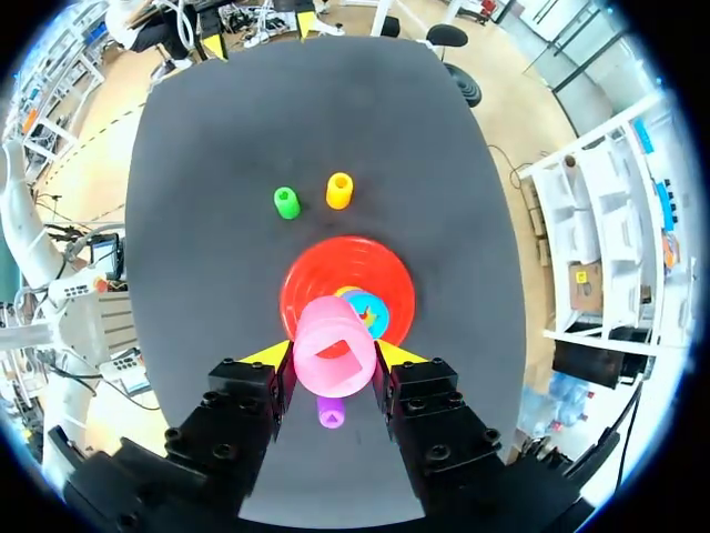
1. Which sits further from the lens, the spot at (383, 69) or the spot at (311, 428)?
spot at (383, 69)
2. Check: the spot at (348, 419) nearer than 5 in to camera?
No.
3. What's the z-distance of the spot at (336, 227) from the camera? In inches, please.
12.0
4. Using depth, how far is the spot at (336, 227) from the spot at (383, 69)? In inches, please.
13.4
